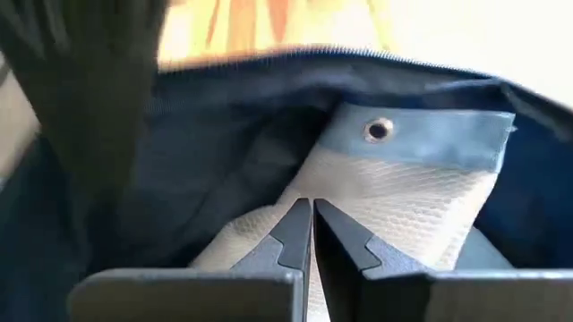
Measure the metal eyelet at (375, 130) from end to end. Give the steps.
True span ≈ 1.2 cm
Endpoints: (363, 130), (392, 130)
Span in pixels = 392 − 363 = 29 px
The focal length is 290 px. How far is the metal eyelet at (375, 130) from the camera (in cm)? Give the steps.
Depth = focal length × true span ÷ span in pixels = 290 × 1.2 ÷ 29 = 12.0 cm
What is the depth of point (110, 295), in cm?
3.4
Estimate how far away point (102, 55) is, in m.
0.09
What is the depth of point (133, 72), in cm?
9.5
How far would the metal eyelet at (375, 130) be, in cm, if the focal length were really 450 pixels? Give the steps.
Depth = focal length × true span ÷ span in pixels = 450 × 1.2 ÷ 29 = 18.6 cm
